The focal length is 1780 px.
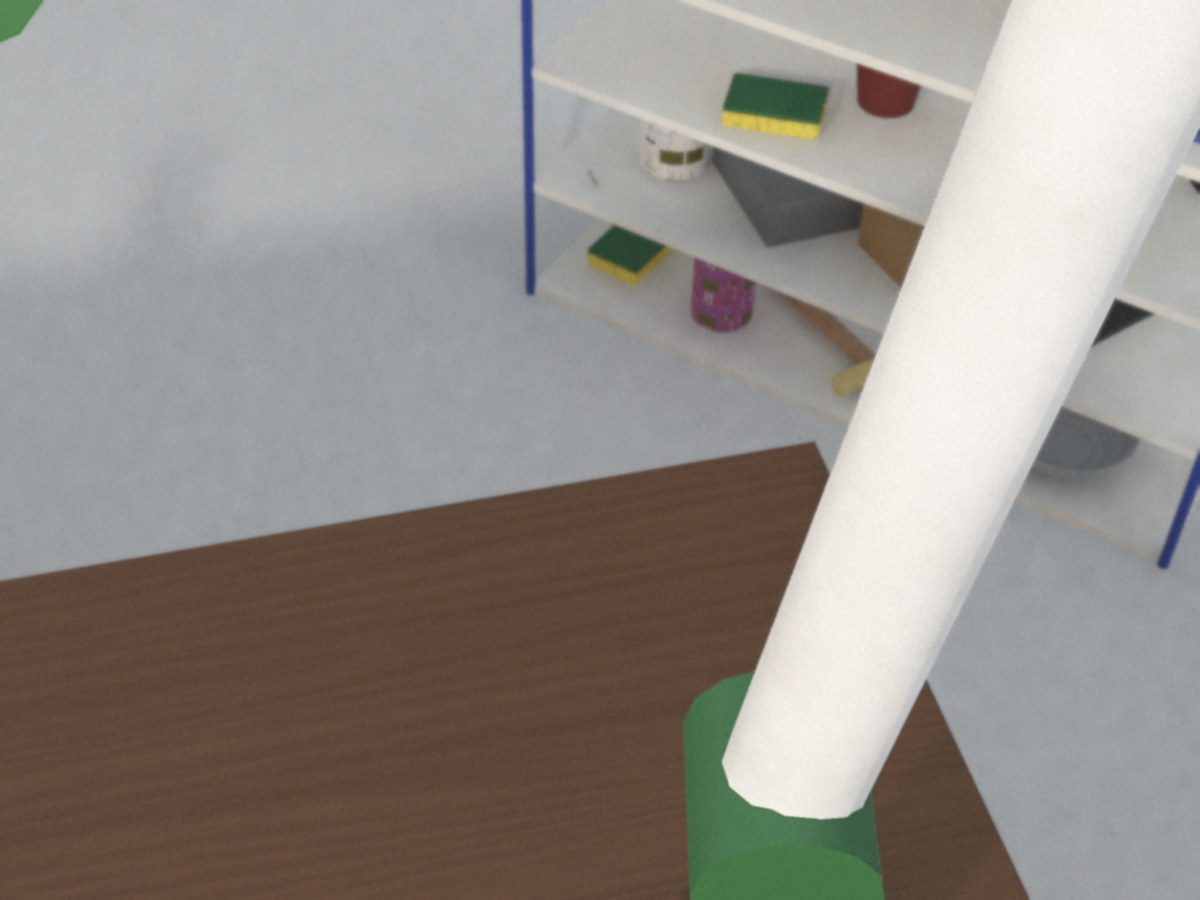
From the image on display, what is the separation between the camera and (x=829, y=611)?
0.47 m

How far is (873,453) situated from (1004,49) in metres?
0.11

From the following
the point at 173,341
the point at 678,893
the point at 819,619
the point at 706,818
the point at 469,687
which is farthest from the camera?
the point at 173,341

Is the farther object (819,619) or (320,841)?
(320,841)

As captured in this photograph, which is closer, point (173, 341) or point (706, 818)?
point (706, 818)

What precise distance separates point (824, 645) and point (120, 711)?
0.41 m

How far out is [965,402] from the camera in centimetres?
40.5

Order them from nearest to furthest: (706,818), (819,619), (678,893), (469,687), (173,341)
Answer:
(819,619)
(706,818)
(678,893)
(469,687)
(173,341)

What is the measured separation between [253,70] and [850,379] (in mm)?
1007

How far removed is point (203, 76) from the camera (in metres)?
2.47

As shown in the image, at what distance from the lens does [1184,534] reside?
1904mm

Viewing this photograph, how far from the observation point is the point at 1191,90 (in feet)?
1.14

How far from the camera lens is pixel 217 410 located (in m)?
2.01

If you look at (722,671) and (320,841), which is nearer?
(320,841)

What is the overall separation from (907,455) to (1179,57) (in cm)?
12.0

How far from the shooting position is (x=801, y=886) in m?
0.54

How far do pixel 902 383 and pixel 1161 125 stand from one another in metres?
0.09

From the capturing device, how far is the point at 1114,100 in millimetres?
346

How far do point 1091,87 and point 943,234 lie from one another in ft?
0.17

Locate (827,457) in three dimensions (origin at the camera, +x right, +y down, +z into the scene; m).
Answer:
(0.253, 0.008, 1.975)

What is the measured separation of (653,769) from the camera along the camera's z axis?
0.76 meters

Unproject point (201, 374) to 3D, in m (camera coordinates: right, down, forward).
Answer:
(-0.460, -0.087, 2.052)

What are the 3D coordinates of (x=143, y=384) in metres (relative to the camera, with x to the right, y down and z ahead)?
(-0.523, -0.075, 2.038)
